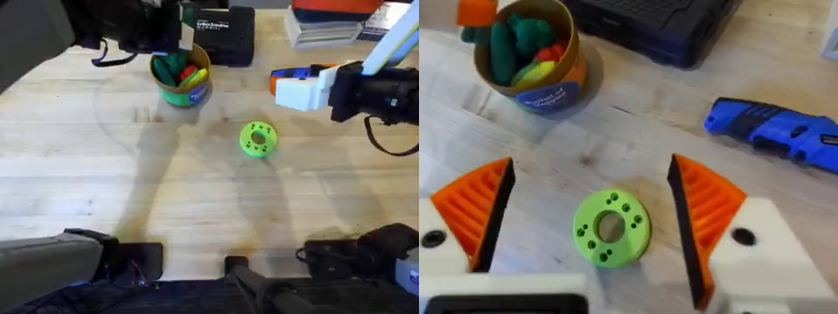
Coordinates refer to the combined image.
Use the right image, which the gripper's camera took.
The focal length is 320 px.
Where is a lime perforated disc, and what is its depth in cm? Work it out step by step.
Location: (611, 227)
Edges: (611, 189), (611, 267)
Size in pixels = 267 - 189 = 78 px
True size: about 8.7 cm
Distance from the camera = focal length * true size / size in pixels = 320 * 8.7 / 78 = 35.7 cm
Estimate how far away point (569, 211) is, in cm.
40.5
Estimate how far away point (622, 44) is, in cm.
46.4
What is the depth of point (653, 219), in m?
0.372
